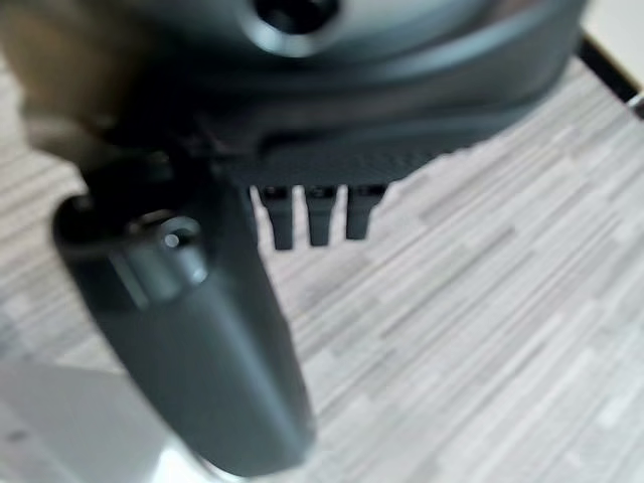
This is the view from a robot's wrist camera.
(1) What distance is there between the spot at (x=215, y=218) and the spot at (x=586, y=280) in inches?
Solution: 43.3
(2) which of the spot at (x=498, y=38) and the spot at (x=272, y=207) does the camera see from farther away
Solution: spot at (x=272, y=207)
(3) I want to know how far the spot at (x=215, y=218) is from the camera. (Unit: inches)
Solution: 2.7
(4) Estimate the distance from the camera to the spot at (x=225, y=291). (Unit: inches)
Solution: 2.9
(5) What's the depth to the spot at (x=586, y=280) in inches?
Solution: 33.5
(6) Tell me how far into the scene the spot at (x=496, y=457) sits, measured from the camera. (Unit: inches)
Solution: 27.1
